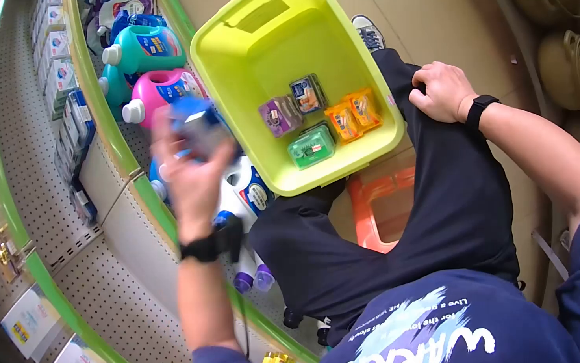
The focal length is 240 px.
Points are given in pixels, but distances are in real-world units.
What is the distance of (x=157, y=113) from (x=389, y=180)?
2.155 feet

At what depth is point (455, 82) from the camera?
26.5cm

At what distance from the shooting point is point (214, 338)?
29.0cm

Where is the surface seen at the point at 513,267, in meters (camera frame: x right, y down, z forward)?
(0.366, 0.155, 0.256)

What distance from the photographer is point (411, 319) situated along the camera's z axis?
210mm

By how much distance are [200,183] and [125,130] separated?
1.409ft

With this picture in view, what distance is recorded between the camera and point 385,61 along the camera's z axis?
51.9cm

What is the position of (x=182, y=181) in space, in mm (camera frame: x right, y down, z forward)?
(-132, 1, 277)

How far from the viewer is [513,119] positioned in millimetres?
187

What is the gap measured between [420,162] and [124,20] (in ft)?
2.95

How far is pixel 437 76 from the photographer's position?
0.28 metres

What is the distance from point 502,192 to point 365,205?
1.530 ft

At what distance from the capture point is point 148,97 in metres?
0.51

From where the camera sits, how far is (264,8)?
52.9 centimetres

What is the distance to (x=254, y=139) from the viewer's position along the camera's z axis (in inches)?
28.67

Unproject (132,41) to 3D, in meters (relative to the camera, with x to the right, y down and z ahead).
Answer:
(-0.456, -0.373, 0.482)
